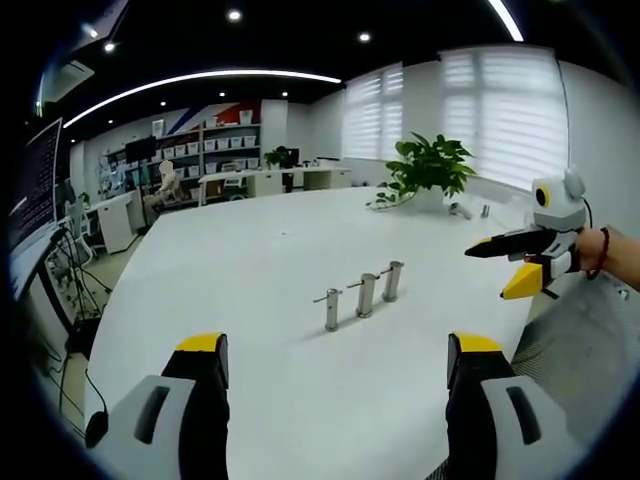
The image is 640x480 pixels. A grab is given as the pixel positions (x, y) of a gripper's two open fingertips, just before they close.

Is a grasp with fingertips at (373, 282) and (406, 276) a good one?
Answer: Yes

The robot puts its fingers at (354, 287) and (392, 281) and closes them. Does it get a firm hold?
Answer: No

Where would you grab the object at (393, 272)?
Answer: [[379, 284], [403, 276]]

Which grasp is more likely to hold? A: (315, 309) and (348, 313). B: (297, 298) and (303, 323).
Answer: A

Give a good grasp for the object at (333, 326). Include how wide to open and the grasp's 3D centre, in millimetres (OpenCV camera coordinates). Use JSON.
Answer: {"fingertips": [[323, 301], [339, 320]], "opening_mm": 43, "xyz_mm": [-4, 85, 261]}

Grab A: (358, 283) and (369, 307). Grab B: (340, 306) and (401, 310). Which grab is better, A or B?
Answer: A

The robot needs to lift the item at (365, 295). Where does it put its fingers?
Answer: [[357, 288], [375, 301]]

